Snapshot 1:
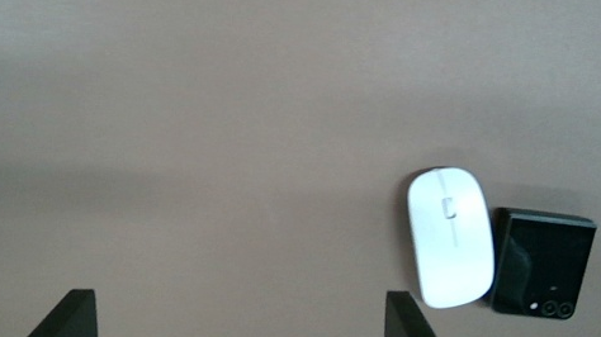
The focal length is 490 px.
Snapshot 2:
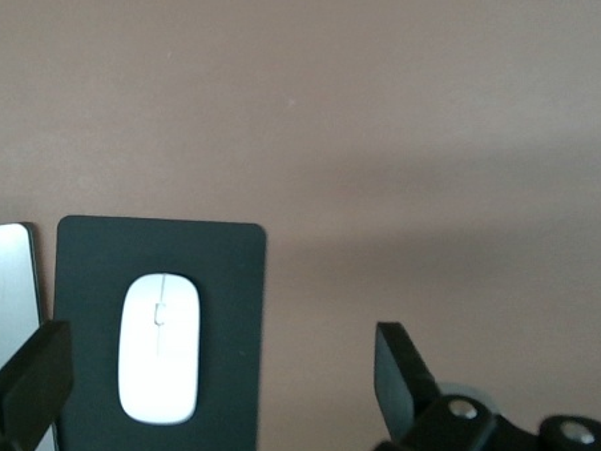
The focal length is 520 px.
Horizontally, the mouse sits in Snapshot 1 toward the right.
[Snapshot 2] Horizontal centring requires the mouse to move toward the right.
